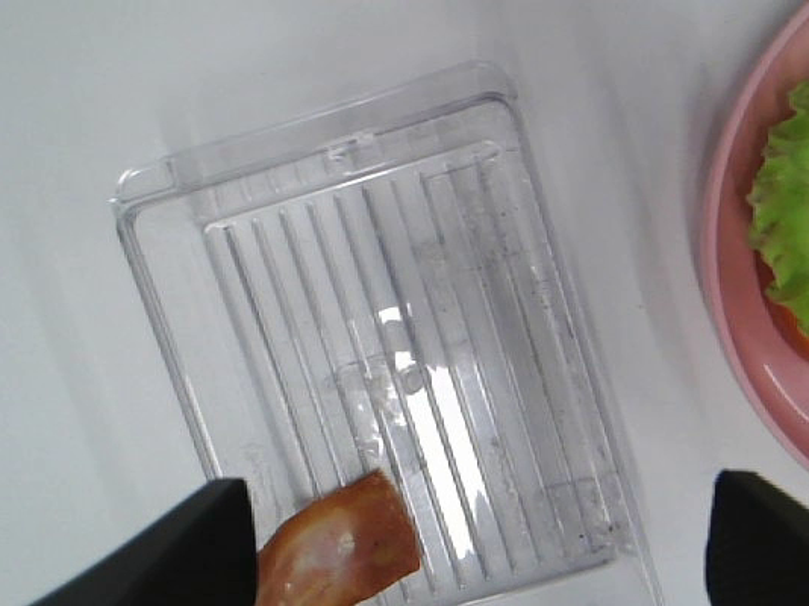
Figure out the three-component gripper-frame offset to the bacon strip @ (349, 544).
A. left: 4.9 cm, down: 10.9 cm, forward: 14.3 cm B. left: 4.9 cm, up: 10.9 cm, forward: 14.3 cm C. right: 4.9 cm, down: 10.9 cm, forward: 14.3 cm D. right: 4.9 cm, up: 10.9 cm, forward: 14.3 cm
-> A
